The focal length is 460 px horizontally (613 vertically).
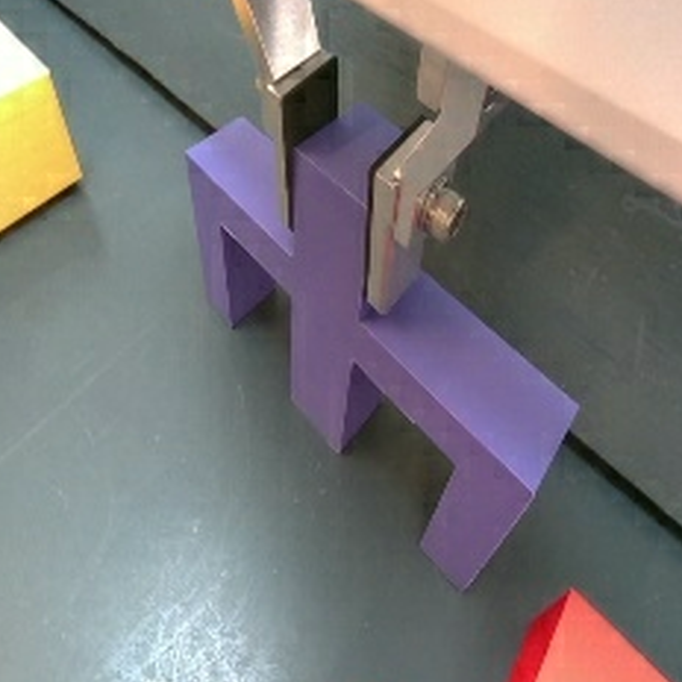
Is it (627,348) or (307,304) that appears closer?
(307,304)

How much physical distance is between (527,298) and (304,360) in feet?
0.343

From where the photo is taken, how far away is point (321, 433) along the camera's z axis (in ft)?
0.666

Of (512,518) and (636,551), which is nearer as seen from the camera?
(512,518)

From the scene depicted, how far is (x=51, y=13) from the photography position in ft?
1.182

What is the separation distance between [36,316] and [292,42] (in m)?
0.172

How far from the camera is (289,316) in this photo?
0.233m

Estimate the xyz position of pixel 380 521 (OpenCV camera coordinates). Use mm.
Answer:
(16, 55, 187)

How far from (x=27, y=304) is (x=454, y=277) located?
21.3 centimetres

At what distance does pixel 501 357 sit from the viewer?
149 millimetres

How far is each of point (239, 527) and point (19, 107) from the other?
0.629 ft

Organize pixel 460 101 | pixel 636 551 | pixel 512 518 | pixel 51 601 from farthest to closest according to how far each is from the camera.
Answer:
pixel 636 551 → pixel 51 601 → pixel 512 518 → pixel 460 101

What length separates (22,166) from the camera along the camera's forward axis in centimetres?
23.3

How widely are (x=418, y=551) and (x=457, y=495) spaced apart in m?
0.039

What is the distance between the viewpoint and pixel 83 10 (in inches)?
13.46

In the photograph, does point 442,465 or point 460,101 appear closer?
point 460,101

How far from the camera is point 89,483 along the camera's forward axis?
18.3 centimetres

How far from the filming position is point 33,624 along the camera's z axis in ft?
0.516

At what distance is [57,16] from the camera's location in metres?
0.358

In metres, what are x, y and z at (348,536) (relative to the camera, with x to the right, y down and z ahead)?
(0.003, 0.058, 0.183)

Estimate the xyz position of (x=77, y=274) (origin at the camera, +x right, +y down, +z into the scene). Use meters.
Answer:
(-0.138, -0.026, 0.234)

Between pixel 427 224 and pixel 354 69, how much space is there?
15.5 cm

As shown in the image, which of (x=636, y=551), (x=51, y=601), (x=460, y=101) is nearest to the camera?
(x=460, y=101)
